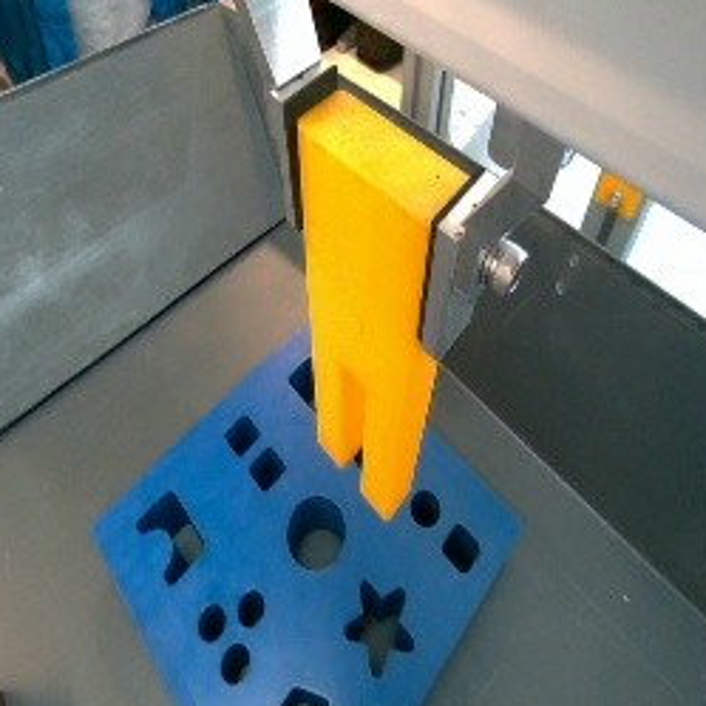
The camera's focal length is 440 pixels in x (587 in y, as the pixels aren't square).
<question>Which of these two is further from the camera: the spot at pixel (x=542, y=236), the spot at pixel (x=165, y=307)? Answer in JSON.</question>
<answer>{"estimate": "spot at pixel (x=165, y=307)"}</answer>
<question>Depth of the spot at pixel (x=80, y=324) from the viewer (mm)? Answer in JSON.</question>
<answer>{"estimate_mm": 444}</answer>
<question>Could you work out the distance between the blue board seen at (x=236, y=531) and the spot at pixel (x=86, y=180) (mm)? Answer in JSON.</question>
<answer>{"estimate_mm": 332}</answer>
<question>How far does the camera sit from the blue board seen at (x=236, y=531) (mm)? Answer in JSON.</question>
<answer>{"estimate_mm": 320}</answer>
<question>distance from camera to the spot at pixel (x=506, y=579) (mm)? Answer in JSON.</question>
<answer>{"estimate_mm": 353}</answer>
